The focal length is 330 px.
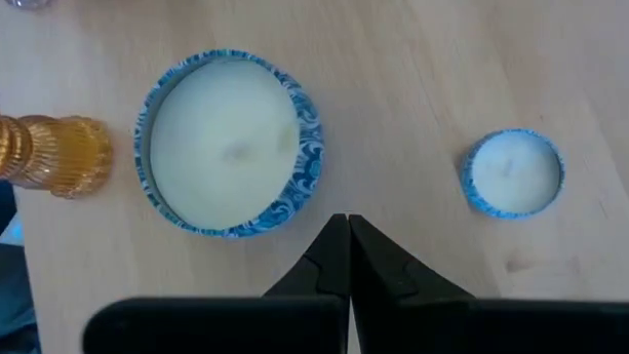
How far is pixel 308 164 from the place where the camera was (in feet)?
0.317

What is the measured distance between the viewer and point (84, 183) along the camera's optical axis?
0.481ft

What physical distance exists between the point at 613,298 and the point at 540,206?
9.3 centimetres

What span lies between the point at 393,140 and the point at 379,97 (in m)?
0.017

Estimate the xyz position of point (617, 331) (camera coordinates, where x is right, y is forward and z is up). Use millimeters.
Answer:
(33, 35, -17)

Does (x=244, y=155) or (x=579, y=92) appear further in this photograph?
(x=579, y=92)

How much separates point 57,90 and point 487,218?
0.925 ft

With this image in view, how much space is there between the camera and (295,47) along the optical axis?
137 mm

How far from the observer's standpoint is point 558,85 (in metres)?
0.248

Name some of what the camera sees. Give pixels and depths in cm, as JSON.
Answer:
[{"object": "amber holder", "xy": [48, 153], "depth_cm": 13.1}]

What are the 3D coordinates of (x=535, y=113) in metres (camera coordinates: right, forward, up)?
(0.169, 0.250, 0.049)

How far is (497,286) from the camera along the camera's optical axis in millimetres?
248

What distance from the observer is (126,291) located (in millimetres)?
145

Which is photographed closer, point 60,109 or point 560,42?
point 60,109

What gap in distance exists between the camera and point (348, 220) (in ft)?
0.329

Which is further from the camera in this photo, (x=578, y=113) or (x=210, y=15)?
(x=578, y=113)

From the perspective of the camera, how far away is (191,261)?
14.0 cm

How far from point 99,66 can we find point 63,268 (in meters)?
0.095
